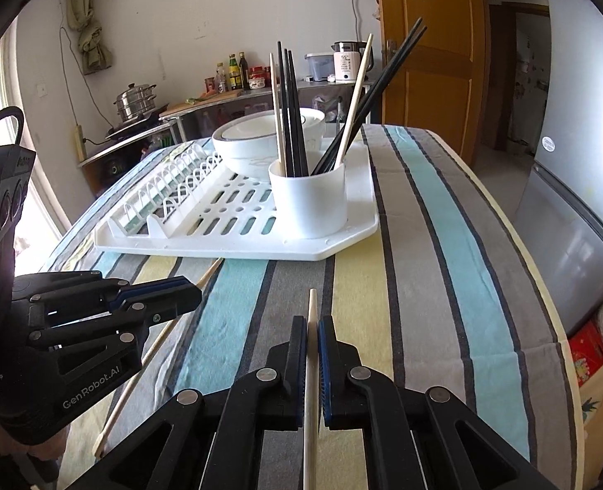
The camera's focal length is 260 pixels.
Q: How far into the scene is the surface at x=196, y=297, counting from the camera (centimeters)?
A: Roughly 15.3 cm from the viewpoint.
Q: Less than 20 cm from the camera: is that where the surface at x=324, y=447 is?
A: yes
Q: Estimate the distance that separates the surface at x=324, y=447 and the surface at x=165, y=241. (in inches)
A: Around 9.9 in.
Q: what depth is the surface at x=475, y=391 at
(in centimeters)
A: Close to 11.9 cm.
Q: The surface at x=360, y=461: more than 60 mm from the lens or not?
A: yes
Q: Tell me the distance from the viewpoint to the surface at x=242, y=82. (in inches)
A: Looks like 53.2 in.
